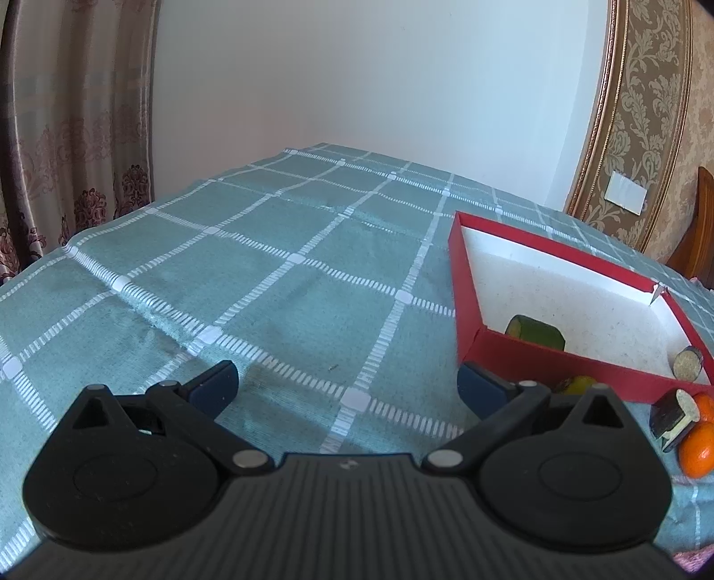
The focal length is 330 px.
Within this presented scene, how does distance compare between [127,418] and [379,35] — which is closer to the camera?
[127,418]

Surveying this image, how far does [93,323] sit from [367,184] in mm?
390

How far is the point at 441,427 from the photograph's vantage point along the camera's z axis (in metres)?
0.15

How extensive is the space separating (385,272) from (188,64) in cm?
87.2

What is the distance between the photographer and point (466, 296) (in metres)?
0.21

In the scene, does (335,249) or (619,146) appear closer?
(335,249)

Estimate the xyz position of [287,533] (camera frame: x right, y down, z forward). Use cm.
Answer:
(-1.0, 4.0, 4.1)

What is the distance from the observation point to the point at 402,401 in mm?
163

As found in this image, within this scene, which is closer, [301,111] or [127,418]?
[127,418]

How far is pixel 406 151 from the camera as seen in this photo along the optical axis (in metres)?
0.81

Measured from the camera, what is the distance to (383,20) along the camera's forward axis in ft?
2.07

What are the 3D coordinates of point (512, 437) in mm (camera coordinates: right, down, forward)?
(42, 40, 71)

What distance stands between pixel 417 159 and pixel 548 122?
399mm

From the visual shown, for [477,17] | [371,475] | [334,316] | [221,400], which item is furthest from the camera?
[477,17]

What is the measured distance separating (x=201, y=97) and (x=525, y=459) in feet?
3.25

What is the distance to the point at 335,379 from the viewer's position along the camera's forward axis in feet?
0.56

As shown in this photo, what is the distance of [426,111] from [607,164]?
53.0 centimetres

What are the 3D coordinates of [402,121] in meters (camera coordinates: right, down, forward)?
(0.136, -0.409, 0.766)

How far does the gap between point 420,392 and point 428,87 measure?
78.7 centimetres

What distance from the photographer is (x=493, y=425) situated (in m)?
0.07

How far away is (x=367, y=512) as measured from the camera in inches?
1.82

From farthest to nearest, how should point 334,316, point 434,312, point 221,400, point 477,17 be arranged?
1. point 477,17
2. point 434,312
3. point 334,316
4. point 221,400

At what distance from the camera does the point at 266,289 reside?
223mm
